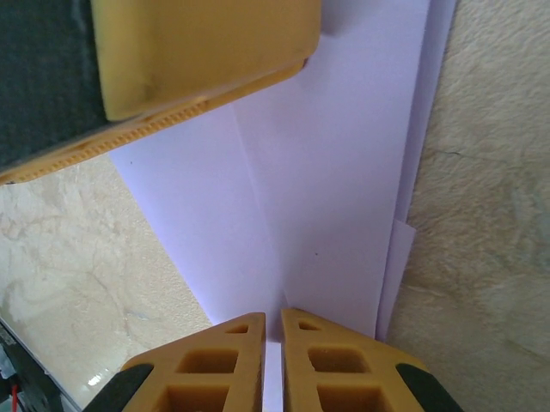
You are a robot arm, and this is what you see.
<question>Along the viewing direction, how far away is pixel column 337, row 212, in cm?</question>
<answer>7.4</answer>
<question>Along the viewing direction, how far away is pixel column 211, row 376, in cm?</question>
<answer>6.0</answer>
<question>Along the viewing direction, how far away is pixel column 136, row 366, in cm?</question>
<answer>6.3</answer>
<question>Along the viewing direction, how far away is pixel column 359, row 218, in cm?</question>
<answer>7.1</answer>
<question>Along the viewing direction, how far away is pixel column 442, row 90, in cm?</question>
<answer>5.7</answer>
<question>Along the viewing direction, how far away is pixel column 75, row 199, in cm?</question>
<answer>15.4</answer>
